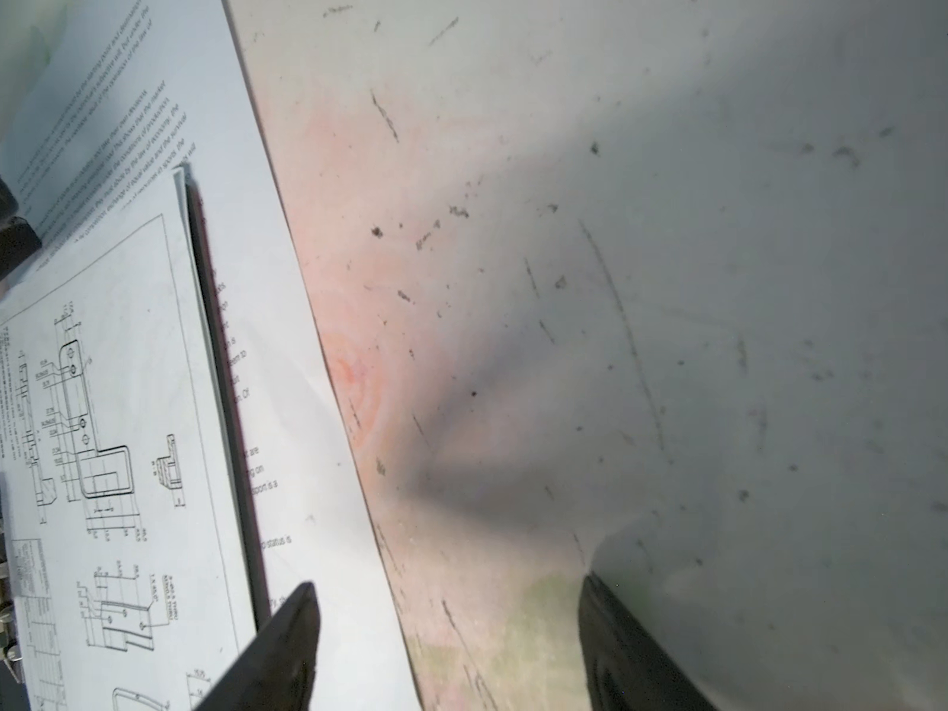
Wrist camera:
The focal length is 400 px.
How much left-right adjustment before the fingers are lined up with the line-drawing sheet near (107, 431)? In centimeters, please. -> About 15.5 cm to the left, I think.
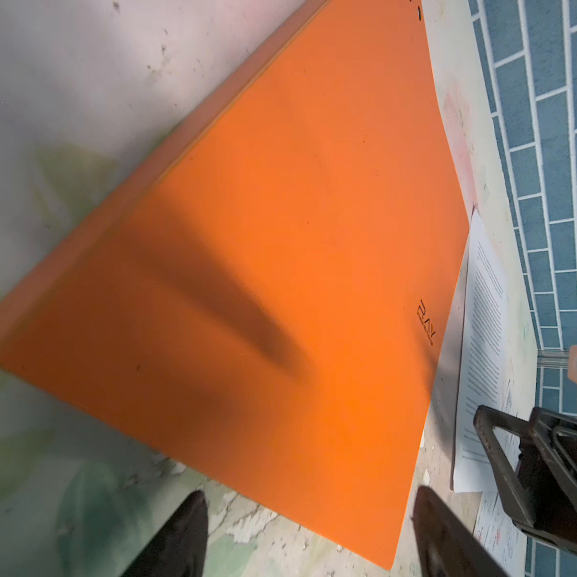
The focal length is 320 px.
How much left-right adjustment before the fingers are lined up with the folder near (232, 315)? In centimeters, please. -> About 2.3 cm to the left, I think.
